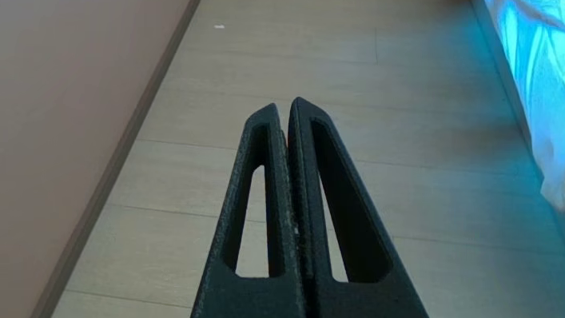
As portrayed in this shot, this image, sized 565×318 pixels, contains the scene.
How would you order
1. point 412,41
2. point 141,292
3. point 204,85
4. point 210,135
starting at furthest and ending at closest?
point 412,41, point 204,85, point 210,135, point 141,292

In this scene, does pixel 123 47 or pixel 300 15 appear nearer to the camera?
pixel 123 47

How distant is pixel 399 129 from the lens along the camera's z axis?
124.4 cm

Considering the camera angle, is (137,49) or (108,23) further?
(137,49)

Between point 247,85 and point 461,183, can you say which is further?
point 247,85

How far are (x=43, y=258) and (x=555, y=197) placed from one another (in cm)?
73.1

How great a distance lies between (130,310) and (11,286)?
0.657ft

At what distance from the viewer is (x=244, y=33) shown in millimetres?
1534

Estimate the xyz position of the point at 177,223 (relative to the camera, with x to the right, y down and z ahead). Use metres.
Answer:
(-0.204, 0.123, 0.995)

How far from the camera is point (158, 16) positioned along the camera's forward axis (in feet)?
4.211

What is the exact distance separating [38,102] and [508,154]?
97.2 centimetres

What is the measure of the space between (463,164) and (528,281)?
0.987ft

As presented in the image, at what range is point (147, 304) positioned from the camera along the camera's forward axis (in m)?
0.869

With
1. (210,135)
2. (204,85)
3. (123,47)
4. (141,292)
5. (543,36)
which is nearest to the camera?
(543,36)

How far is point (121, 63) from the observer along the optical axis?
3.479 ft

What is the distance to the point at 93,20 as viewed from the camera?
0.911 meters

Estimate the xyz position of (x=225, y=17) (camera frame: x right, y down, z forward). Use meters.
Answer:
(-0.178, -0.440, 1.605)

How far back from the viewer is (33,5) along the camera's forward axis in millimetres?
715

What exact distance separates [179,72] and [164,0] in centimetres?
19.0

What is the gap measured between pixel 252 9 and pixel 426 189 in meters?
0.871

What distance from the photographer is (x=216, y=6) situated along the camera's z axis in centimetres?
165.6

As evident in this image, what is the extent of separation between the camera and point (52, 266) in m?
0.846

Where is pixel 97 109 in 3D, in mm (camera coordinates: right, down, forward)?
(-354, -96, 972)
